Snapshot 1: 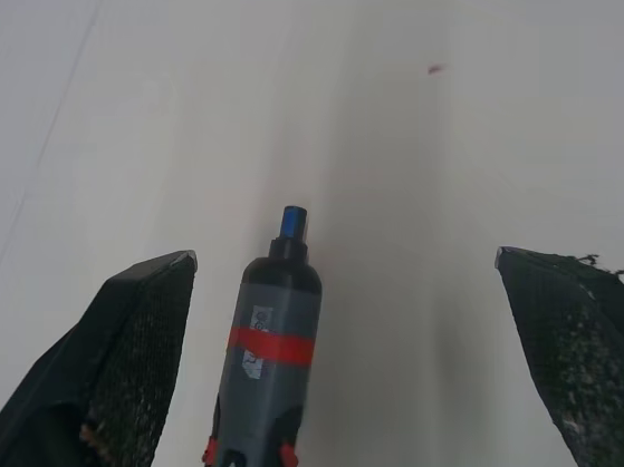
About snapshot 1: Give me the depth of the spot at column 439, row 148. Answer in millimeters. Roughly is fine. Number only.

209

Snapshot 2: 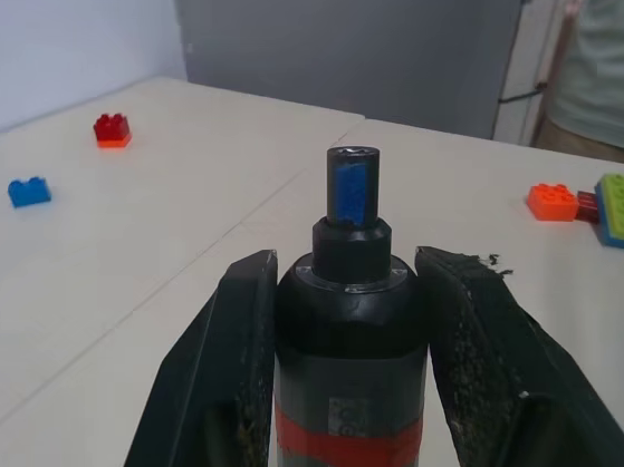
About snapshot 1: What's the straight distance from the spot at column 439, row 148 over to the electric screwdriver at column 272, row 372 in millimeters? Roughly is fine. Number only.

127

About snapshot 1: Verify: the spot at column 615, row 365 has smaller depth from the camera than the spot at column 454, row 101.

Yes.

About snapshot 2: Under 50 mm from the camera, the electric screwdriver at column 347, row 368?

No.

